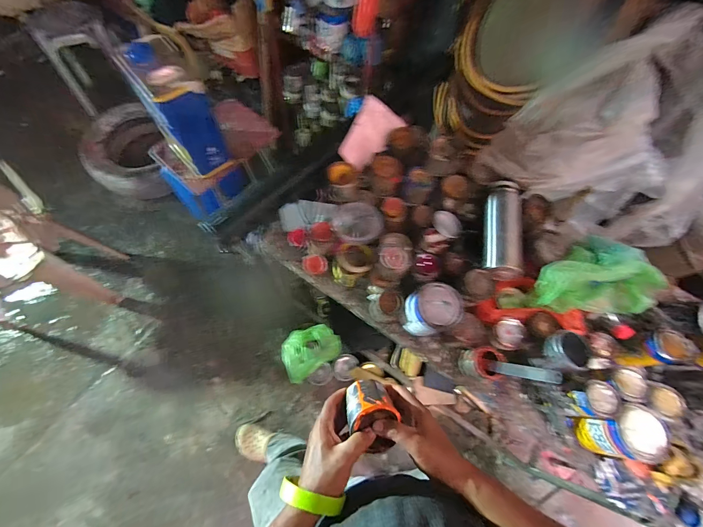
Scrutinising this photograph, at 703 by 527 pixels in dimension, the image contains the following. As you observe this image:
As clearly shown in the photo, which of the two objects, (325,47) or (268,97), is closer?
(325,47)

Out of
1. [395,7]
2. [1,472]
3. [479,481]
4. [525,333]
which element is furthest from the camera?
[1,472]

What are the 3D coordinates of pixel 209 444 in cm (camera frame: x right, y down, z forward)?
(-57.8, 74.0, 124.1)

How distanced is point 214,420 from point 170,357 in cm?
35.8

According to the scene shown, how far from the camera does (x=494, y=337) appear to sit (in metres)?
0.714

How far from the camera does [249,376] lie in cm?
133.4

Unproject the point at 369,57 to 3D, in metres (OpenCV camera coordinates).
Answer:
(0.059, -0.684, 1.007)

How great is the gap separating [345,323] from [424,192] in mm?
700

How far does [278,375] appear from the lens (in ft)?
4.440

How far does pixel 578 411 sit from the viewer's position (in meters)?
0.634

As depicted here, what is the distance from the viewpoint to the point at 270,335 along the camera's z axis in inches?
54.26

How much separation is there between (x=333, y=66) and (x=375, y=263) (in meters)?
0.951

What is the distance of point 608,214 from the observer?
921 millimetres

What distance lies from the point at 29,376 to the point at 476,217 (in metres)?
1.919

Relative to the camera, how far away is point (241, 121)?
905mm

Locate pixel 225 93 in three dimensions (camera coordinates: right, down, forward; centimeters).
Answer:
(-69.0, -93.0, 166.2)

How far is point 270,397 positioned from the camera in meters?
1.334

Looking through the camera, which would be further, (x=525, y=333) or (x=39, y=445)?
(x=39, y=445)

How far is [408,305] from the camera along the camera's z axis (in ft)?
2.268

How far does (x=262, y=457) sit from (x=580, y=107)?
60.21 inches

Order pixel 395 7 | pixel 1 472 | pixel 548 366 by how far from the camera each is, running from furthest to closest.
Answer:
1. pixel 1 472
2. pixel 395 7
3. pixel 548 366

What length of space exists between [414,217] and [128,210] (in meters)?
1.466
